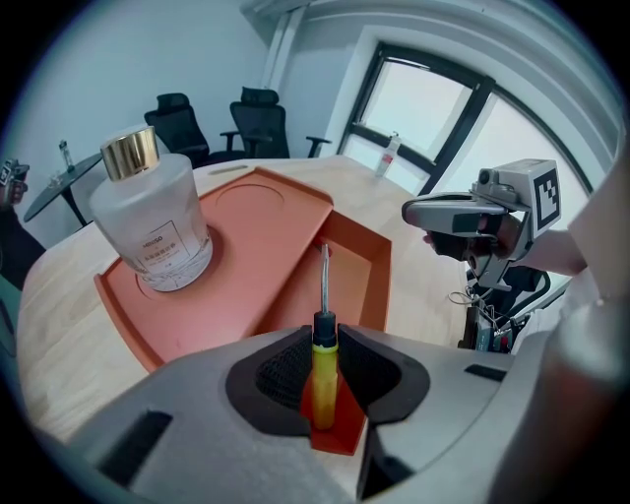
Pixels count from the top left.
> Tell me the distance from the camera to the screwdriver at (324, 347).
Looking through the camera, the screwdriver at (324, 347) is about 3.9 inches away.
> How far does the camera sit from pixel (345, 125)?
Along the camera's viewing axis, pixel (345, 125) is 44.7 inches out.
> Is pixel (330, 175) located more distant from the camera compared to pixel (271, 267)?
Yes
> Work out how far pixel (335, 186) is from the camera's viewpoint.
From the viewpoint of this photo, pixel (335, 186) is 16.7 inches away.
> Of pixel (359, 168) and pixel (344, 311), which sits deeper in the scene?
Measured from the camera, the farther of pixel (359, 168) and pixel (344, 311) is pixel (359, 168).
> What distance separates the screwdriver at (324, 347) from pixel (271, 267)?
As the crow flies, the screwdriver at (324, 347) to pixel (271, 267) is 3.0 inches.
